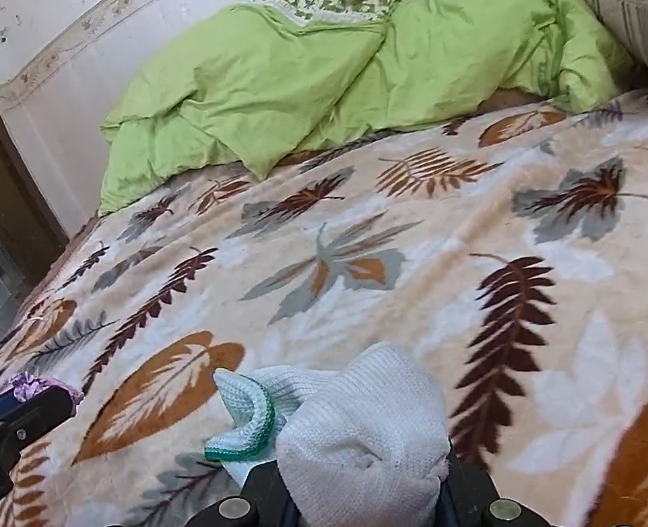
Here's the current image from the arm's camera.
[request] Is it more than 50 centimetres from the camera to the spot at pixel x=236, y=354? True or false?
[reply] False
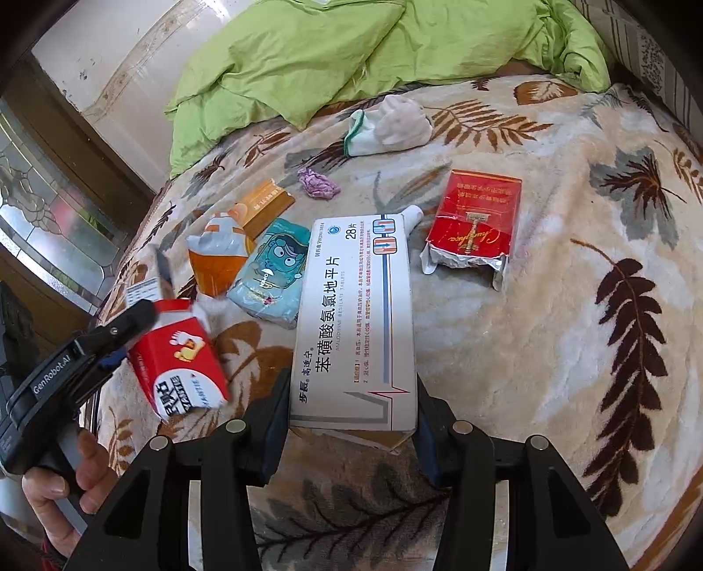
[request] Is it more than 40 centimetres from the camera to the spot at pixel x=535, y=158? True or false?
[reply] False
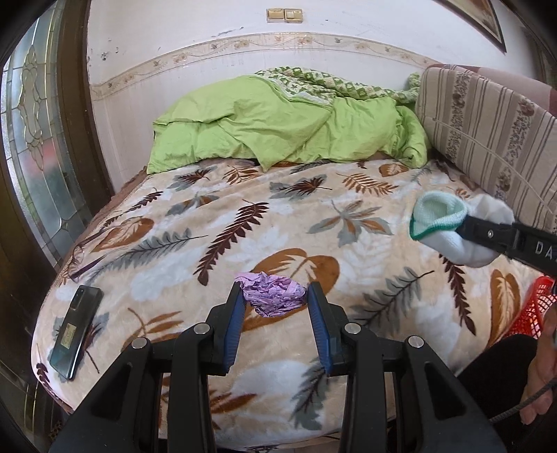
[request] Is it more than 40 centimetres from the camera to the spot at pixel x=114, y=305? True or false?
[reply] False
